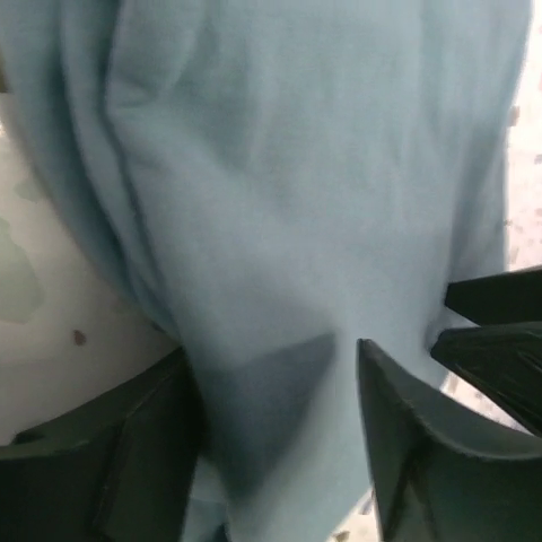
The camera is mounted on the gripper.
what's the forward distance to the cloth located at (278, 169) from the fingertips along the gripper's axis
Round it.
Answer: about 0.04 metres
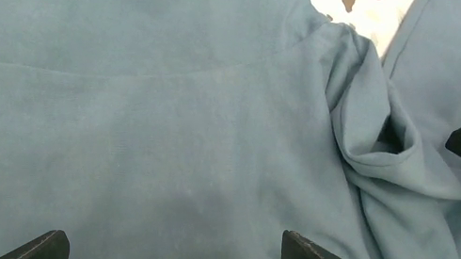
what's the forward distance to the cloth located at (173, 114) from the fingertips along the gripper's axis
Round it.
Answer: about 0.08 metres
